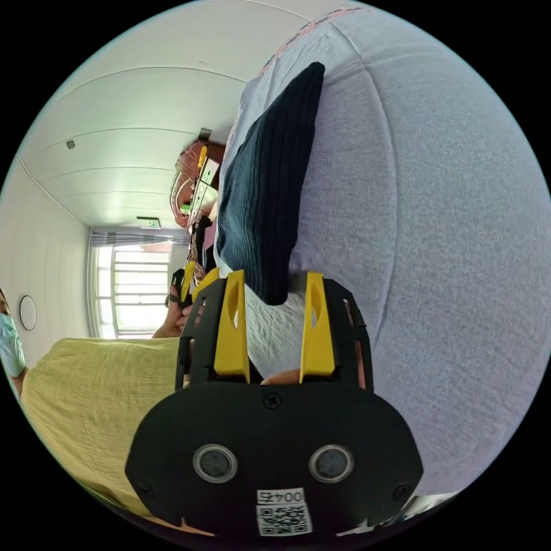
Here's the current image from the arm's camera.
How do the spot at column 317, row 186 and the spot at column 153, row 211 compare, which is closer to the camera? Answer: spot at column 317, row 186
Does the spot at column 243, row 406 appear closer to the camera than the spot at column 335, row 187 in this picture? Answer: Yes
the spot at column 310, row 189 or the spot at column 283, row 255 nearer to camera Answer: spot at column 310, row 189
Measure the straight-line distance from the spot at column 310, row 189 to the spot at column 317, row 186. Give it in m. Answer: 0.012
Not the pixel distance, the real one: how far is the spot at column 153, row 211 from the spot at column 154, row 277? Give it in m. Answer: 1.601
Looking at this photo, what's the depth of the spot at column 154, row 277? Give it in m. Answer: 3.157
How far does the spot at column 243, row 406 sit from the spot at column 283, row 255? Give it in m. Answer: 0.178
